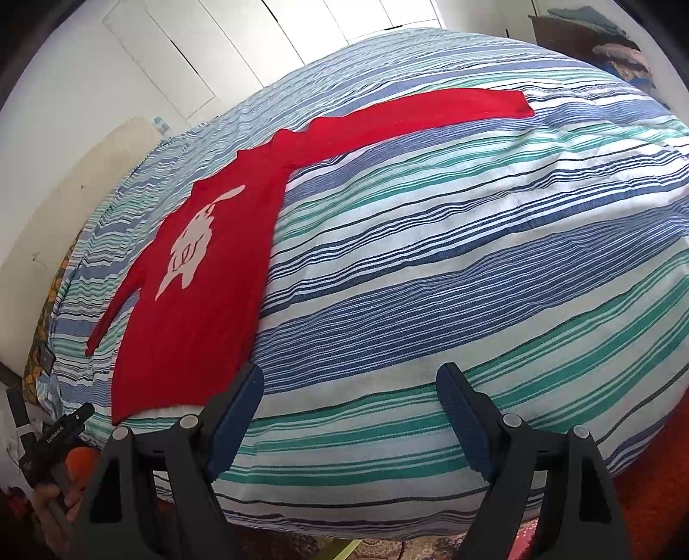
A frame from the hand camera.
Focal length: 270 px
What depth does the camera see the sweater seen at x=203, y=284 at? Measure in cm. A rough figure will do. Approx. 26 cm.
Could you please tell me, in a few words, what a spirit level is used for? Checking whether surfaces are level.
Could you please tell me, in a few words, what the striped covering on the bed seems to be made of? Woven fabric, perhaps cotton.
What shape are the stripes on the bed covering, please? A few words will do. Long, roughly parallel bands.
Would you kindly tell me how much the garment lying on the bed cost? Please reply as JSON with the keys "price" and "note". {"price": null, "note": "The photo does not show what the garment cost, so I can't tell."}
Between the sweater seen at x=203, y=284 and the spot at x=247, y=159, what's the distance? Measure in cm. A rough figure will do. Approx. 30 cm.
